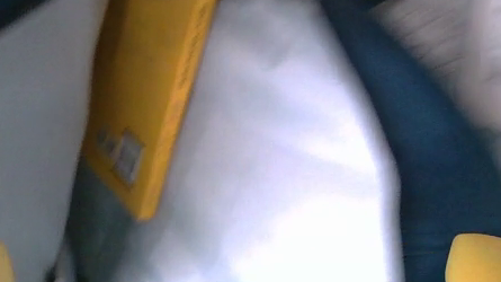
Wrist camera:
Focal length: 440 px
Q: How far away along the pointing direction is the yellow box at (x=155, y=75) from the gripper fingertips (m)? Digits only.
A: 0.228
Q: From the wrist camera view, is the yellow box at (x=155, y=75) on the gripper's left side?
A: yes
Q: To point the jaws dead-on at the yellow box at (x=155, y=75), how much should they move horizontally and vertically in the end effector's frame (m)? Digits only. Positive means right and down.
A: -0.049, 0.054
